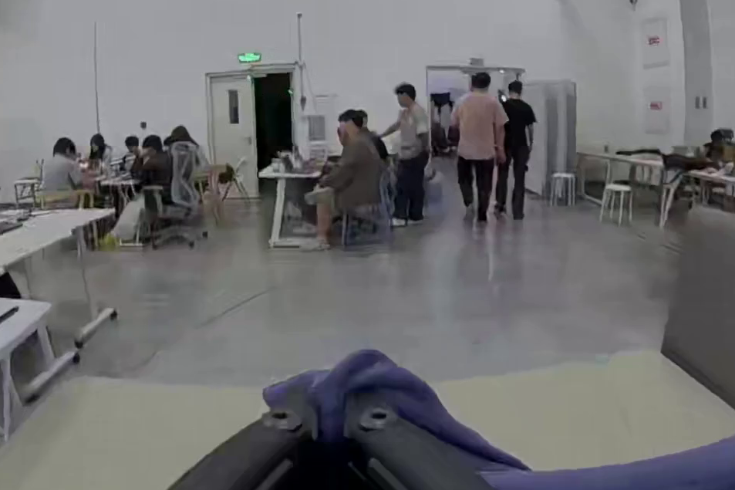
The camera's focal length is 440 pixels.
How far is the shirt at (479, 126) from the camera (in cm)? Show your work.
Actual size ≈ 78.3 cm
Edge pixels: (479, 90), (479, 160)
Size in the image = 160 - 90 = 70 px
Depth = focal length * actual size / size in the image = 440 * 78.3 / 70 = 492.2 cm
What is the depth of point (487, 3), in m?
6.572
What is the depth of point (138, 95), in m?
6.693
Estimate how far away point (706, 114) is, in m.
5.279
